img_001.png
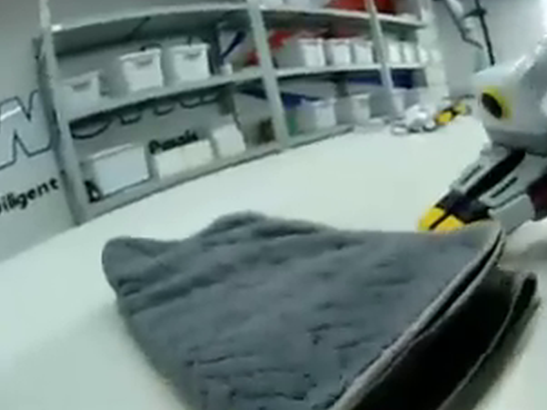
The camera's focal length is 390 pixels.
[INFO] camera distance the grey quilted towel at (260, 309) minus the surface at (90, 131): -2.4 m
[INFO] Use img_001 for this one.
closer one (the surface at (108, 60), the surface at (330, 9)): The surface at (108, 60)
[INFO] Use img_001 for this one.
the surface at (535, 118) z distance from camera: 0.2 m
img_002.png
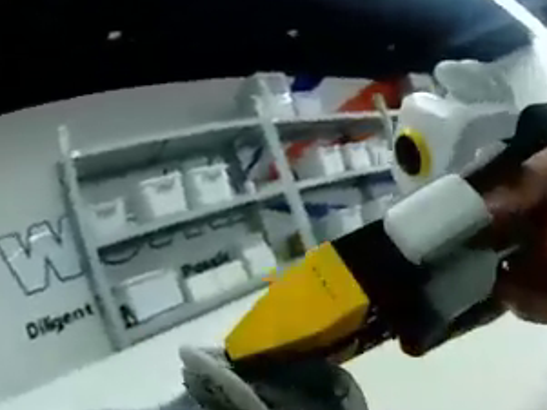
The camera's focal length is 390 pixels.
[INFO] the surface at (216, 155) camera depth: 3.4 m
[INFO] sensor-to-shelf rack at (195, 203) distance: 2.5 m
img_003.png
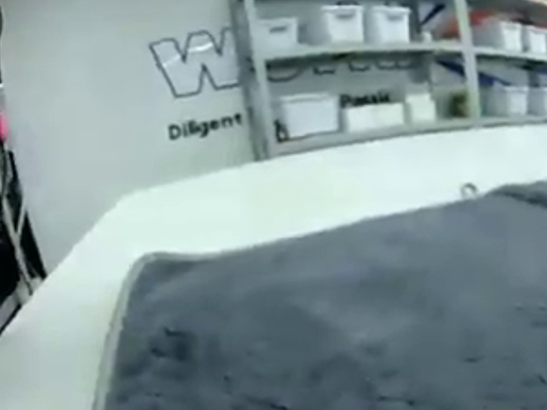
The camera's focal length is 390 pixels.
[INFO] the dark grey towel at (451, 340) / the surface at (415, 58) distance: 3.3 m
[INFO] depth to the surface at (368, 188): 0.5 m
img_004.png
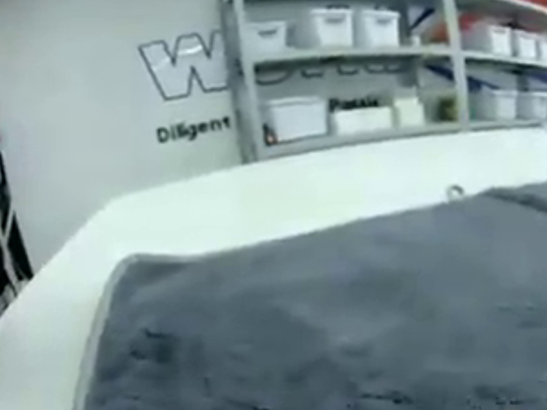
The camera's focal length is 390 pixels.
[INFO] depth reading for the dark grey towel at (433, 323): 0.2 m
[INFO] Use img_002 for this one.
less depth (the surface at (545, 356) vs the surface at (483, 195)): The surface at (483, 195)
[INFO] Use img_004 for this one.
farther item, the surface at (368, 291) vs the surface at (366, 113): The surface at (366, 113)
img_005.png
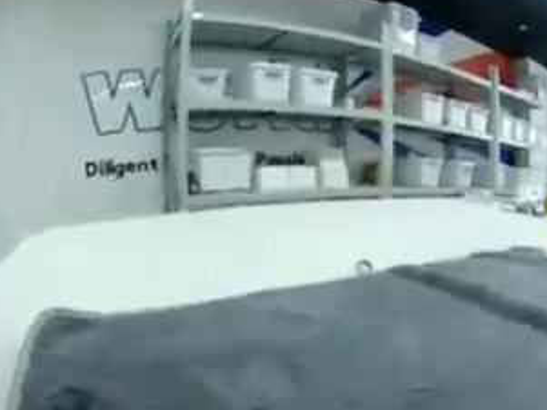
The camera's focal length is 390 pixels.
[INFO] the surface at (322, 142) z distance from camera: 3.3 m
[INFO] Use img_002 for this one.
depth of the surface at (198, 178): 2.5 m
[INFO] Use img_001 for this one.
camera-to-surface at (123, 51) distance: 2.7 m
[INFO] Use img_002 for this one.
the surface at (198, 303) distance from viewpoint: 2.5 m
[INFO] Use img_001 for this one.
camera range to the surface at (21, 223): 2.3 m
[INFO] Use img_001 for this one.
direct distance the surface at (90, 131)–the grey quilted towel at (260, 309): 2.8 m
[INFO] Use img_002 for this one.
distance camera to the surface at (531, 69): 4.4 m
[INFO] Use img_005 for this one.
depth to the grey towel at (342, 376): 0.2 m
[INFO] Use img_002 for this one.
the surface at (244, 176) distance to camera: 3.5 m
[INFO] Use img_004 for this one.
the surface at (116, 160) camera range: 2.6 m
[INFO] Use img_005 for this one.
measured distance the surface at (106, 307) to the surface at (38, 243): 0.5 m
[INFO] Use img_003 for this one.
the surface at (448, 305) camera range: 0.2 m
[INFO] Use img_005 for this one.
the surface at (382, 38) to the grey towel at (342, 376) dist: 3.0 m
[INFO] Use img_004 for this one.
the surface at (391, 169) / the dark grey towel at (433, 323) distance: 0.5 m
